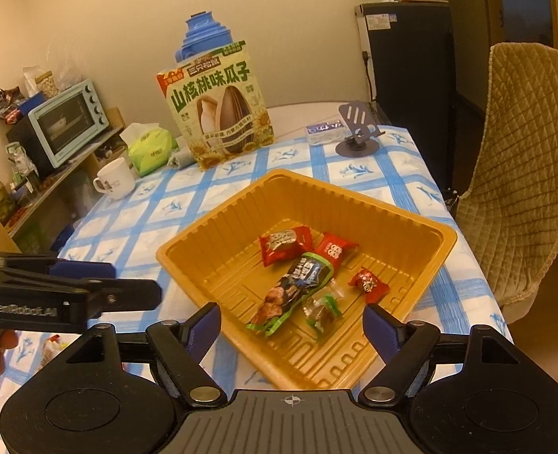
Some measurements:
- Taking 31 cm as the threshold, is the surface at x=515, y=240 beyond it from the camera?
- Yes
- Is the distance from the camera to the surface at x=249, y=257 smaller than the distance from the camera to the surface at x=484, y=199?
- Yes
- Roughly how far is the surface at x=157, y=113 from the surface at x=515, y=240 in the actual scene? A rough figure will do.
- 155 cm
